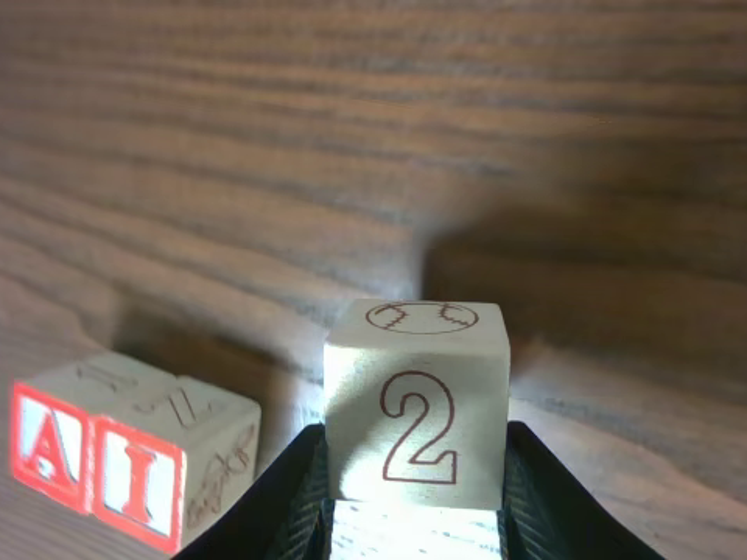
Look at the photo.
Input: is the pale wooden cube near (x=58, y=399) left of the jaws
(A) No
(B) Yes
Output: B
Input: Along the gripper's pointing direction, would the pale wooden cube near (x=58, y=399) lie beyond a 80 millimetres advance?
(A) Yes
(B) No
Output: B
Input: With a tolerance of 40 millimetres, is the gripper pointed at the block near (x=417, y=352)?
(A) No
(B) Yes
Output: B
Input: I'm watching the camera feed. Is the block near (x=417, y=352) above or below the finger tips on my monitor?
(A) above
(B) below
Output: A
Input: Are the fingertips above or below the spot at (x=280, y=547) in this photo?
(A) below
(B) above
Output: B
